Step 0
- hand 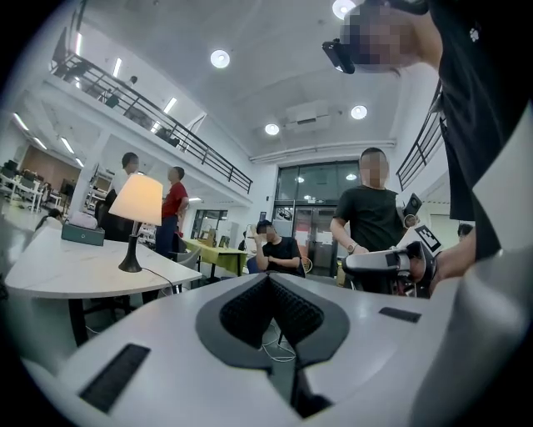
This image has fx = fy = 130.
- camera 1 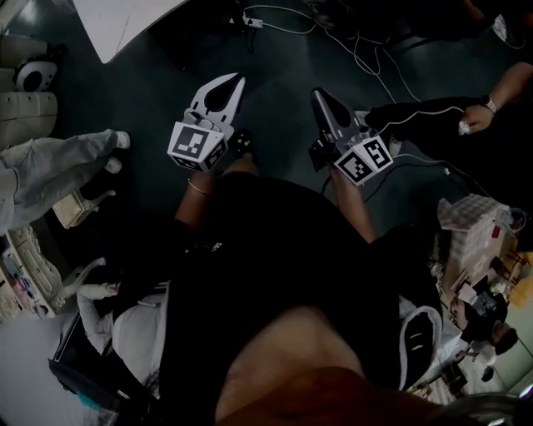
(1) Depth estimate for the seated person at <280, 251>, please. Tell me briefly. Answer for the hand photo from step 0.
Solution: I'd estimate 1.36 m.
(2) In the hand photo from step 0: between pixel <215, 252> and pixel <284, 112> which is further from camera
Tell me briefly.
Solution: That's pixel <284, 112>.
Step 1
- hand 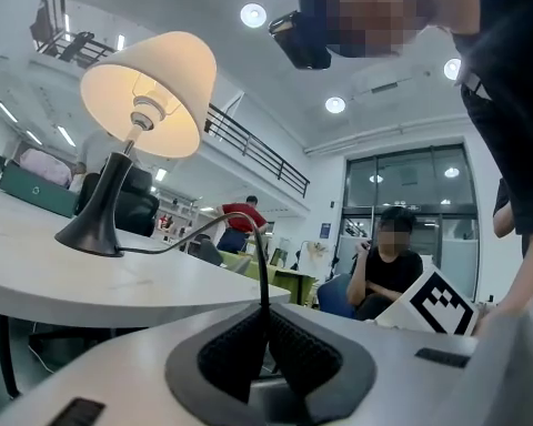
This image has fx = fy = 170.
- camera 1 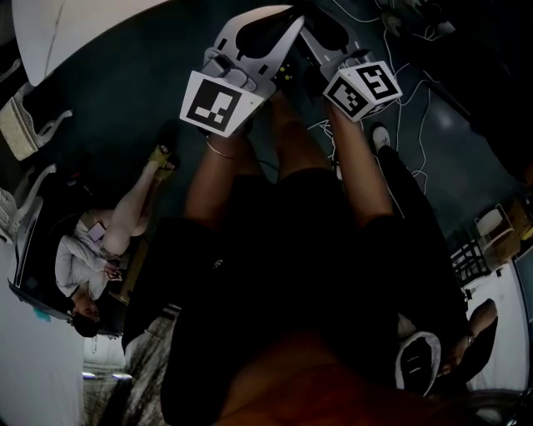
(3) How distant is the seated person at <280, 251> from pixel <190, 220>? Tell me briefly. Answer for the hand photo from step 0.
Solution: 5.89 m or so.
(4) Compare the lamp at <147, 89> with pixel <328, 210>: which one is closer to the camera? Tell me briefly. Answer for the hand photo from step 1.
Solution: Going with the lamp at <147, 89>.
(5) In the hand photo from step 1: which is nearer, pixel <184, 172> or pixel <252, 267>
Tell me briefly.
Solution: Pixel <252, 267> is in front.
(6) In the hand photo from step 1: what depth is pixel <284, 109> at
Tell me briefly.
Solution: Roughly 4.44 m from the viewpoint.
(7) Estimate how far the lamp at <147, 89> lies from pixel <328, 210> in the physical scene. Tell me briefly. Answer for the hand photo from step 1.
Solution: I'd say 4.83 m.
